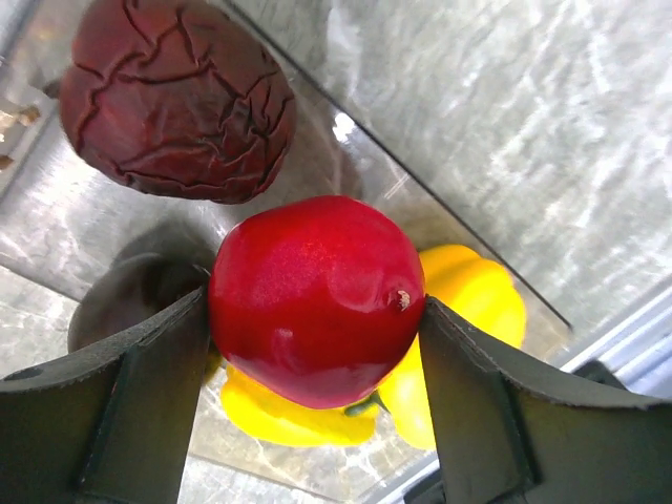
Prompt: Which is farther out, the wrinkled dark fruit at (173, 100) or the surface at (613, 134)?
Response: The surface at (613, 134)

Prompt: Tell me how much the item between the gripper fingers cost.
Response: Can't tell its price from a photo.

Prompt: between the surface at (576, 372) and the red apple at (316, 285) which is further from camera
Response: The surface at (576, 372)

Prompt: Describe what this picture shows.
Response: Two dark gripper fingers hold a shiny red, round fruit-like item above a clear tray, with a wrinkled dark red one, a dark rounded item and yellow pepper-like items nearby on a grey mottled surface.

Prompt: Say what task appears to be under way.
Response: Picking up or placing produce.

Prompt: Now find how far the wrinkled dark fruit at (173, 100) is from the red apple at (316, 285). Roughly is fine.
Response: 6 cm

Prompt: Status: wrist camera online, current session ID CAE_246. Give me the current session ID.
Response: CAE_246

